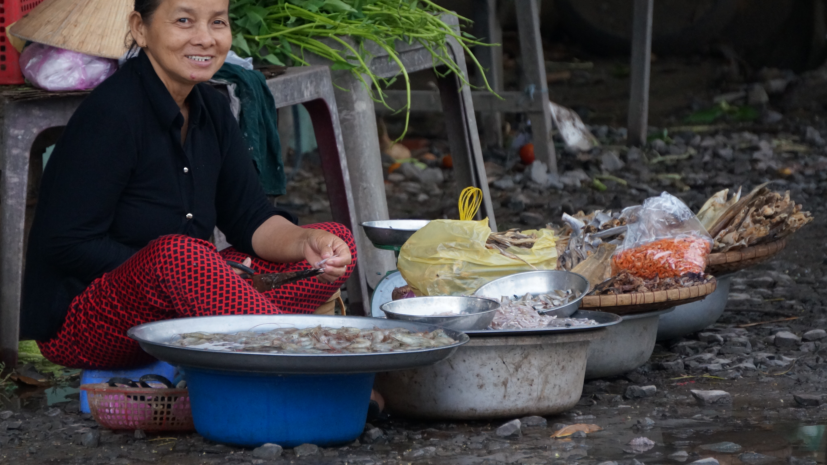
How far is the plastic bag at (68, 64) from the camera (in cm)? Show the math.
Edges: (20, 53), (113, 73)
Real size ≈ 16.1 cm
Size in pixels = √((113 − 20)² + (73 − 53)²) = 95 px
Focal length ≈ 8600 px
Distance = focal length × real size / size in pixels = 8600 × 16.1 / 95 = 1457.5 cm
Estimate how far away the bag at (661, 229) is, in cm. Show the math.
Edges: (616, 251), (710, 251)
Real size ≈ 16.4 cm
Size in pixels = 710 − 616 = 94 px
Distance = focal length × real size / size in pixels = 8600 × 16.4 / 94 = 1500.4 cm
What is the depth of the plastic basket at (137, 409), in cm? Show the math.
Edges: (89, 405), (190, 409)
Real size ≈ 16.5 cm
Size in pixels = √((190 − 89)² + (409 − 405)²) = 101 px
Distance = focal length × real size / size in pixels = 8600 × 16.5 / 101 = 1405.0 cm
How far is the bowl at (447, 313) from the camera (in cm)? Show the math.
Edges: (380, 308), (498, 308)
Real size ≈ 19.3 cm
Size in pixels = 498 − 380 = 118 px
Distance = focal length × real size / size in pixels = 8600 × 19.3 / 118 = 1406.6 cm
